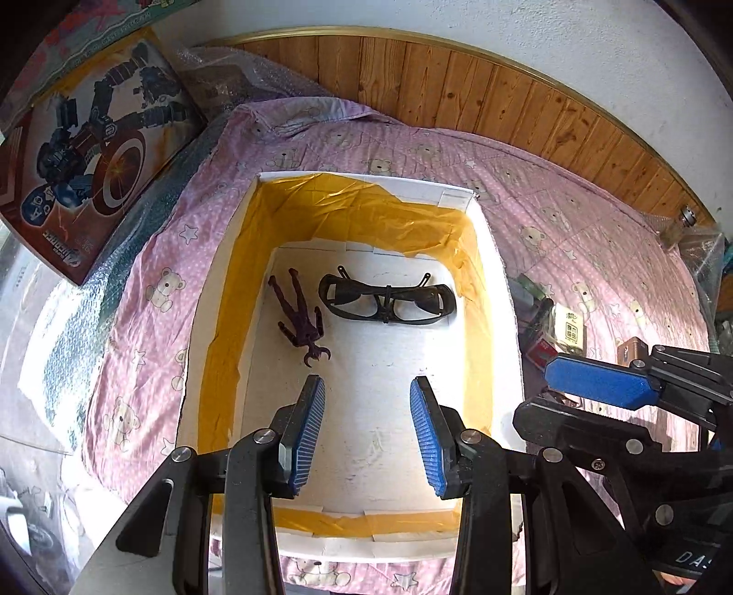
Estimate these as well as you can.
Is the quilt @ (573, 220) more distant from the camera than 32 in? nope
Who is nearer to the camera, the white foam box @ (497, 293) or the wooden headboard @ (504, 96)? the white foam box
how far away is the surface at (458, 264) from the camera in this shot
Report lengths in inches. 12.0 in
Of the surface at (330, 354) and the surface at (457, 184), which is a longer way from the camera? the surface at (457, 184)
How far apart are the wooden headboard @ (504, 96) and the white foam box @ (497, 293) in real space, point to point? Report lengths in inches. 21.1 in
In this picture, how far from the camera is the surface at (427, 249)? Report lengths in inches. 13.3 in
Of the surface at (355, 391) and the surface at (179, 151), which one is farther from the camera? the surface at (179, 151)
